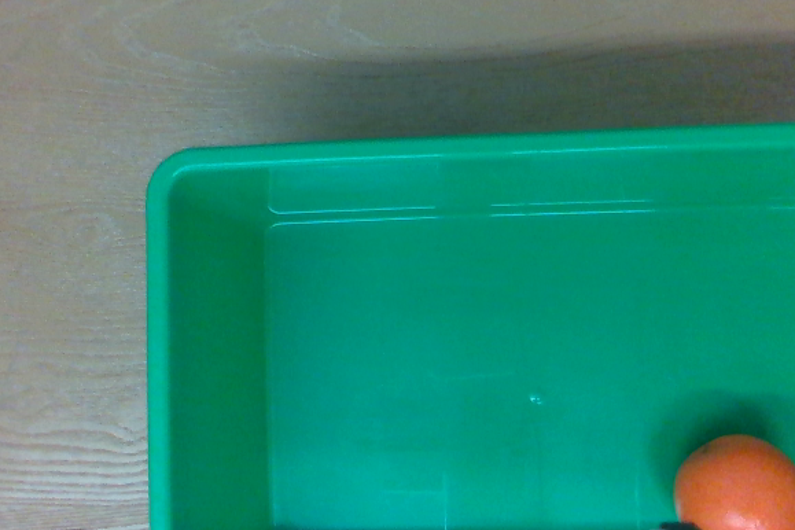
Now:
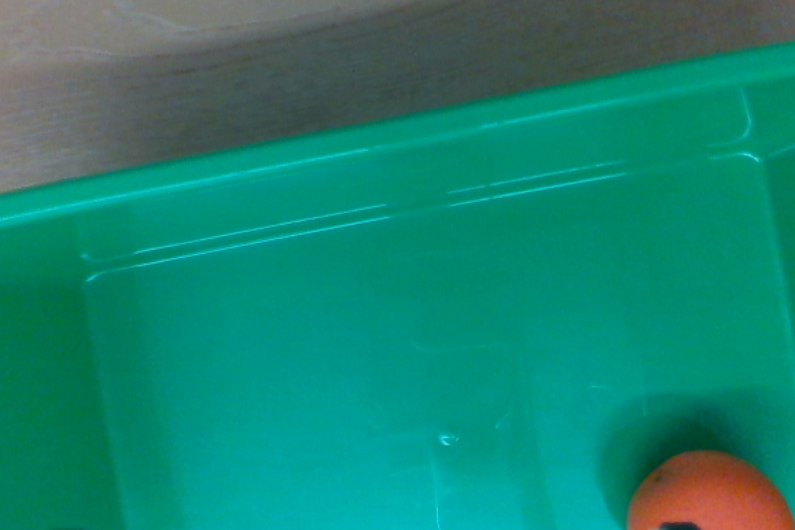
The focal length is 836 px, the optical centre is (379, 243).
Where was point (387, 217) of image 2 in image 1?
[513, 215]
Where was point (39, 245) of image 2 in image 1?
[265, 190]
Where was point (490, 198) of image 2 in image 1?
[598, 212]
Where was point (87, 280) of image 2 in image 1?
[269, 227]
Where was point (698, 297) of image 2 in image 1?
[753, 316]
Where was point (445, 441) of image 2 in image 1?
[534, 400]
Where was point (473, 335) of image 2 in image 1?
[567, 319]
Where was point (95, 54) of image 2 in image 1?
[302, 52]
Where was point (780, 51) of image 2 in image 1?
out of view
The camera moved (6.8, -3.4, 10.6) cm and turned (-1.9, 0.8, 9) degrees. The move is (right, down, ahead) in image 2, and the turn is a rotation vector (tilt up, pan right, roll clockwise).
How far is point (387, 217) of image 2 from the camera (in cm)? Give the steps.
Same point in image 1: (513, 215)
Lens distortion: small
Without the rotation = (513, 215) rotated by (1.9, -0.8, -9) degrees = (493, 168)
Parallax in x = 493 - 387 = 106 px
Pixels from centre = 493 - 379 = 114 px
Depth = (focal length * move right - pixels from centre * move ahead) / parallax = (836 * 6.8 - 114 * 10.6) / 106 = (5684.8 - 1208.4) / 106 = 4476.4 / 106 = 42.2 cm
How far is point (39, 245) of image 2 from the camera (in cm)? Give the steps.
Same point in image 1: (265, 190)
Lens distortion: small
Without the rotation = (265, 190) rotated by (1.9, -0.8, -9) degrees = (244, 182)
Parallax in x = 244 - 39 = 205 px
Pixels from centre = 244 - 379 = -135 px
Depth = (focal length * move right - pixels from centre * move ahead) / parallax = (836 * 6.8 - (-135) * 10.6) / 205 = (5684.8 - (-1431)) / 205 = 7115.8 / 205 = 34.7 cm
